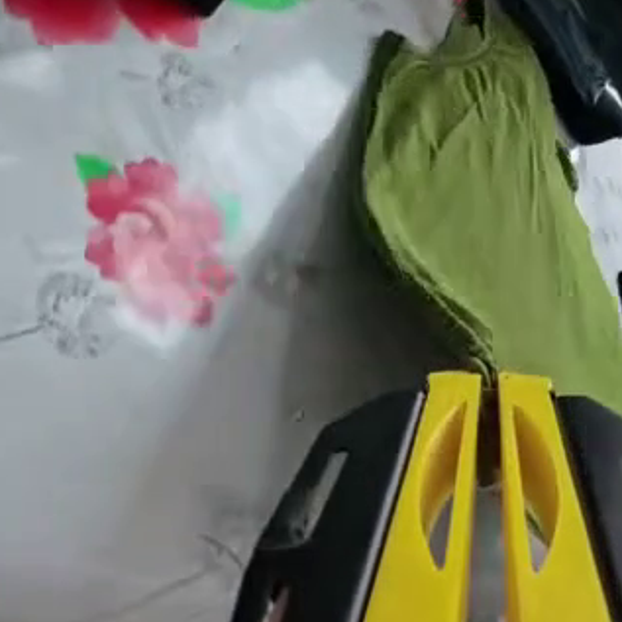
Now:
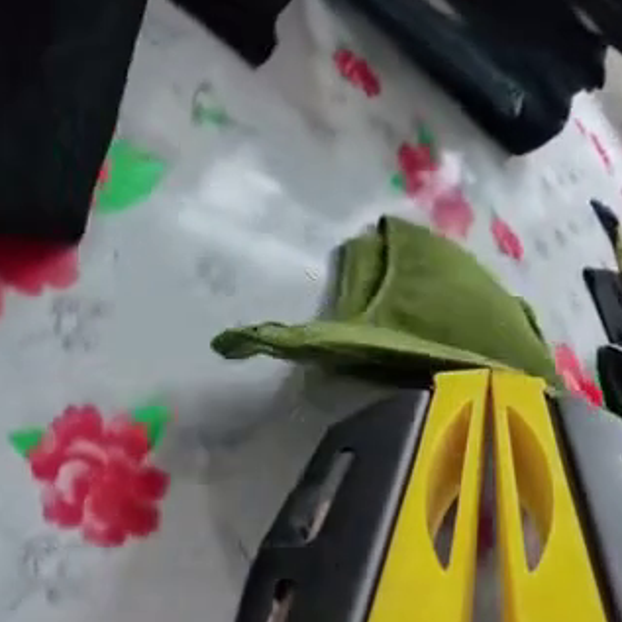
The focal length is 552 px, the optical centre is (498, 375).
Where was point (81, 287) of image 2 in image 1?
[197, 55]
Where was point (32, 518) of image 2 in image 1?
[70, 251]
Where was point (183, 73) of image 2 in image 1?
out of view
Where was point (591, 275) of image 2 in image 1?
out of view
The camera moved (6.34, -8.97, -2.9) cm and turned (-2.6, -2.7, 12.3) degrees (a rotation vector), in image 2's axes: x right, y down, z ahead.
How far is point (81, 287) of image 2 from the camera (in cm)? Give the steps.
Same point in image 1: (197, 55)
Lens distortion: too large to triangulate
Estimated depth ≈ 26.5 cm
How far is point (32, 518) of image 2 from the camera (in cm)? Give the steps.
Same point in image 1: (70, 251)
Lens distortion: too large to triangulate
Estimated depth ≈ 20.5 cm
